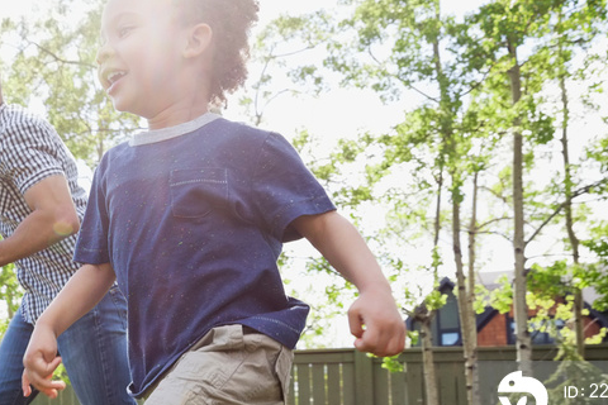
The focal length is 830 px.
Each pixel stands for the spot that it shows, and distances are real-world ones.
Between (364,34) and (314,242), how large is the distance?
5949 millimetres

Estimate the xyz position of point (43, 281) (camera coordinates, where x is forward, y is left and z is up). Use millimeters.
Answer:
(2724, 862, -262)

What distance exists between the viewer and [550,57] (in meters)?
6.99

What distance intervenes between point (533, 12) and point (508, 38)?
0.36 metres

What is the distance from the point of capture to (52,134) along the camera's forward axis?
9.03 ft

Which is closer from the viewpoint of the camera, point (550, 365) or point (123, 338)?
point (123, 338)

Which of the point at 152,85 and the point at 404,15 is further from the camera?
the point at 404,15

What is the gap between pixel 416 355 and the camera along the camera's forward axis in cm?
869

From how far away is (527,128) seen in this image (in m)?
6.46

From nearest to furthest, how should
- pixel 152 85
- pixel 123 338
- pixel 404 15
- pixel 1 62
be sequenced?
pixel 152 85 → pixel 123 338 → pixel 404 15 → pixel 1 62

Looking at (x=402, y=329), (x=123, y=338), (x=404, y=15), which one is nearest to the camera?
(x=402, y=329)

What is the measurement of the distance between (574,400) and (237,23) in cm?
448

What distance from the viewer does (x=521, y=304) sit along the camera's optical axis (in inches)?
278

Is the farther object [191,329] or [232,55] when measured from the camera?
[232,55]

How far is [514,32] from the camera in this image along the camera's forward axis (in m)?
6.59

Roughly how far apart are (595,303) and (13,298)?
595 centimetres

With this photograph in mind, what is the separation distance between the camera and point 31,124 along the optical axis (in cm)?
272

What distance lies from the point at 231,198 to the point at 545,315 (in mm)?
7787

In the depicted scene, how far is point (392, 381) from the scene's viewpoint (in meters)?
8.62

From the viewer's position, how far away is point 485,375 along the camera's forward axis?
850 cm

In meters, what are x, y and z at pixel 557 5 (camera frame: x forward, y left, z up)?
(6.68, -2.00, 1.56)

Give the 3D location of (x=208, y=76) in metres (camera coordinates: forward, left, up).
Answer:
(2.06, 0.24, 0.31)

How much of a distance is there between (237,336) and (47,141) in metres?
1.42
